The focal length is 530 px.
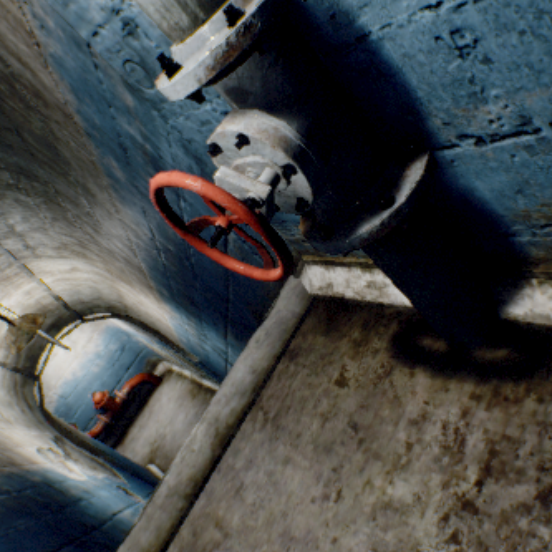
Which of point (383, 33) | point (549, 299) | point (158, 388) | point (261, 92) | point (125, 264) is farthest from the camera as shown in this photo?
point (158, 388)

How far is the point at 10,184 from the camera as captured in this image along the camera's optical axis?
362 centimetres

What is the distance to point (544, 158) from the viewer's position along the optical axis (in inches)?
40.9

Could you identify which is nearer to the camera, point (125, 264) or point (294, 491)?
point (294, 491)

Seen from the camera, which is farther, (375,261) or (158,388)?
(158,388)

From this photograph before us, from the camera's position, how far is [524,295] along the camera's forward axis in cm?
142

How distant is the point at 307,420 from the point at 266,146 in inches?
43.0

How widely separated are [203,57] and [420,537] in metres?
1.21

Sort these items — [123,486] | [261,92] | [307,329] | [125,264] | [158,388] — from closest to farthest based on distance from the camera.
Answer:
1. [261,92]
2. [307,329]
3. [125,264]
4. [123,486]
5. [158,388]

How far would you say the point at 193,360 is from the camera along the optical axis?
7780mm

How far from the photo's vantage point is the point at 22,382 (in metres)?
6.19

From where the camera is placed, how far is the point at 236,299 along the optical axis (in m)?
3.45

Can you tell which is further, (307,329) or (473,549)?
(307,329)

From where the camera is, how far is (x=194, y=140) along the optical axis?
1.83 m

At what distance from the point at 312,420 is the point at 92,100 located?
1439 mm

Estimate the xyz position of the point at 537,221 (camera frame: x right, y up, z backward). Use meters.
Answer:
(0.61, 0.13, -1.21)

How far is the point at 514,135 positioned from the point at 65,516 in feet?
12.6

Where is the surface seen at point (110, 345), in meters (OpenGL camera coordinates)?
(-3.18, -1.31, -10.48)

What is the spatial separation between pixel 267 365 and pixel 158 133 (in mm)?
989

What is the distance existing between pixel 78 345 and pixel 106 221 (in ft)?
23.7

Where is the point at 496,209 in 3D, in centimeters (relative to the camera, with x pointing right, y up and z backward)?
(54, 16, -126)

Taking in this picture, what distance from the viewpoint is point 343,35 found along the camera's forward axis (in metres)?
1.05

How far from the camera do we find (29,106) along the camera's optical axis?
2484 millimetres
